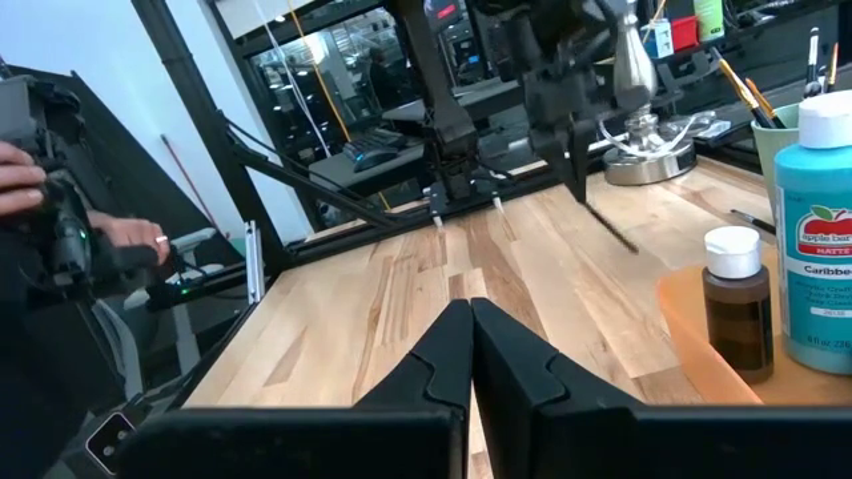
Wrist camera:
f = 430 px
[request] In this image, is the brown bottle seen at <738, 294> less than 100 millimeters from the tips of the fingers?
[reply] No
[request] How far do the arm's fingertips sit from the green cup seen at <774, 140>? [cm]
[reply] About 38.7 centimeters straight-line.
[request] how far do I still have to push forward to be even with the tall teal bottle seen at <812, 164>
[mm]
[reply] It's 123 millimeters.
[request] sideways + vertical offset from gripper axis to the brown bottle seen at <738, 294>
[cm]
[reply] Move 16.4 centimeters right and 6.1 centimeters down.
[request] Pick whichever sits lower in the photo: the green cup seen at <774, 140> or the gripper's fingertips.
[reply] The gripper's fingertips are lower in the photo.
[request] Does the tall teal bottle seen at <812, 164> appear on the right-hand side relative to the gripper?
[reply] Yes
